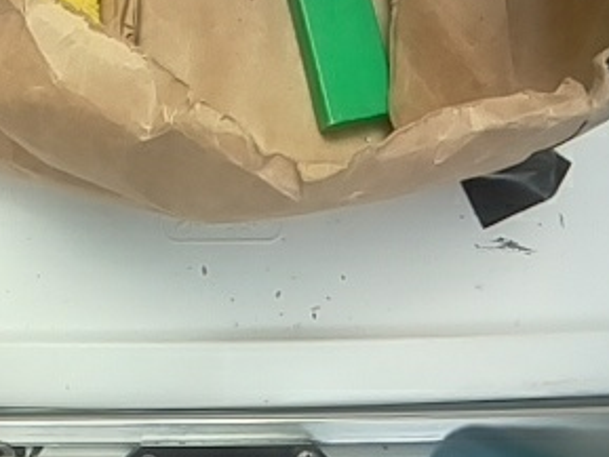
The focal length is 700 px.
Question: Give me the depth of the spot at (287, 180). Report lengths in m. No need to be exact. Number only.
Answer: 0.16

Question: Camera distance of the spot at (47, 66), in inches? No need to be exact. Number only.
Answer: 6

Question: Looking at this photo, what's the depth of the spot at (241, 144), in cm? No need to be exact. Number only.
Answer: 15

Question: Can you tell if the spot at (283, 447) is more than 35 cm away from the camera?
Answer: no

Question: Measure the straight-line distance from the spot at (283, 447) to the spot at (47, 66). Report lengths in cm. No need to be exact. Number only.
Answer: 17

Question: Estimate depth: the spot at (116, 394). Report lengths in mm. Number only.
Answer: 266

